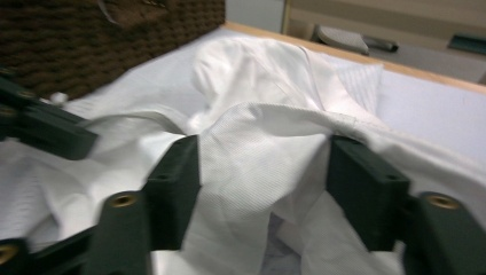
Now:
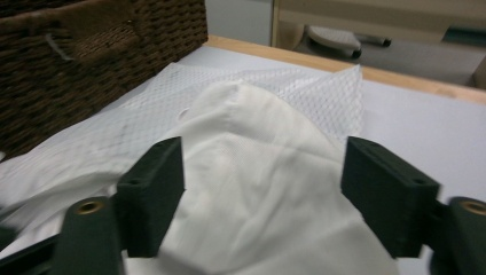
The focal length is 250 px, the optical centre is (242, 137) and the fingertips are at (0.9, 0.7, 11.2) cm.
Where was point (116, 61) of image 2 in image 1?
[147, 31]
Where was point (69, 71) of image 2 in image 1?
[112, 34]
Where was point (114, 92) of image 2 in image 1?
[143, 58]
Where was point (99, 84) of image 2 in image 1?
[132, 49]
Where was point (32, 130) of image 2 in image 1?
[79, 80]
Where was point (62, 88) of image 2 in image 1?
[104, 48]
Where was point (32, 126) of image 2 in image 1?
[78, 77]
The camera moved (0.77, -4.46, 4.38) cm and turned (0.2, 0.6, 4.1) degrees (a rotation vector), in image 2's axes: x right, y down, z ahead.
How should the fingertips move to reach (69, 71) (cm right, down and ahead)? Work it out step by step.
Same point in image 1: (112, 34)
Lens distortion: small
Corrected for the turn = (112, 34) rotated by (-0.2, -0.6, -4.1) degrees = (102, 44)
Shift in x = 102 - 69 = 33 px
Pixels from centre = 102 - 242 = -140 px
Depth = (focal length * move right - pixels from centre * move ahead) / shift = (250 * 0.77 - (-140) * 4.38) / 33 = (192.5 - (-613.2)) / 33 = 805.7 / 33 = 24.4 cm
Right of the camera ≈ -17.1 cm
Down from the camera ≈ -6.5 cm
From the fingertips = (right, down, depth) - fingertips = (-17.1, -6.5, 24.4) - (0.9, 0.7, 11.2) = (-18.0, -7.2, 13.2) cm
Between the fingers? no
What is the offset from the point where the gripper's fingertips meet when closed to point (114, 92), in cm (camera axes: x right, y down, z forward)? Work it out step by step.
Same point in image 1: (143, 58)
Lens distortion: small
Corrected for the turn = (143, 58) rotated by (-0.2, -0.6, -4.1) degrees = (135, 66)
Shift in y = 66 - 92 = -26 px
Pixels from centre = 66 - 137 = -71 px
Depth = (focal length * move down - pixels from centre * move ahead) / shift = (250 * (-4.46) - (-71) * 4.38) / (-26) = (-1115 - (-310.98)) / (-26) = -804.02 / (-26) = 30.9 cm
Right of the camera ≈ -16.0 cm
Down from the camera ≈ -5.6 cm
From the fingertips = (right, down, depth) - fingertips = (-16.0, -5.6, 30.9) - (0.9, 0.7, 11.2) = (-16.9, -6.3, 19.7) cm
Between the fingers? no
